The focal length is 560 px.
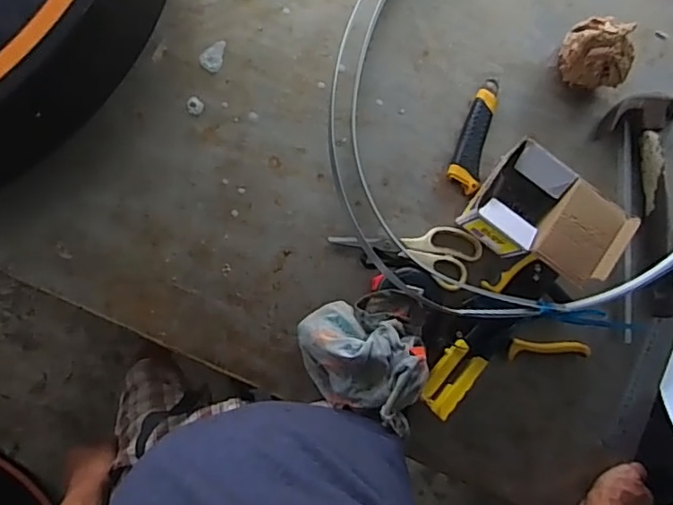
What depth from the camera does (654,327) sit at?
730 millimetres

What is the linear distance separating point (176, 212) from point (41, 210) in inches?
6.03

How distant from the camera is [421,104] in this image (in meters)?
0.735

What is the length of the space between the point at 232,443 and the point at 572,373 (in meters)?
0.465

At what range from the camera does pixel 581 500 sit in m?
0.702

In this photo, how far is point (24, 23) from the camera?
1.777 feet

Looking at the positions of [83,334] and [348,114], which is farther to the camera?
[83,334]

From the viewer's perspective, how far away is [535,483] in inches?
28.17

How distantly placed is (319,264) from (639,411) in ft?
1.495

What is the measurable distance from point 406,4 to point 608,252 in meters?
0.410

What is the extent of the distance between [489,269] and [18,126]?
60.9 centimetres

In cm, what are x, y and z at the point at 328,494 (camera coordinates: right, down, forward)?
(-0.5, 17.4, 40.4)

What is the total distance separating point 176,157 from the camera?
689mm

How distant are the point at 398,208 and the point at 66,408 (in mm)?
1057

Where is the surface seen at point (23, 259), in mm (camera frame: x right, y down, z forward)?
(-364, 8, 655)

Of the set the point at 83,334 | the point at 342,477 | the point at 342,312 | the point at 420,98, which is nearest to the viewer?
the point at 342,477

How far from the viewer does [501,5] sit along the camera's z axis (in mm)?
759

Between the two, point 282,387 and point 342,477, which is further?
point 282,387

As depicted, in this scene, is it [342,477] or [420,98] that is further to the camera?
[420,98]

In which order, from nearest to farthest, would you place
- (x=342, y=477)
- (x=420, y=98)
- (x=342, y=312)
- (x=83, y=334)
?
(x=342, y=477), (x=342, y=312), (x=420, y=98), (x=83, y=334)

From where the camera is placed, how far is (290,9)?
2.390 ft

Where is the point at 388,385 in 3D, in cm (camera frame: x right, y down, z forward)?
(5.7, 14.5, 61.5)

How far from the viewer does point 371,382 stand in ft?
2.088
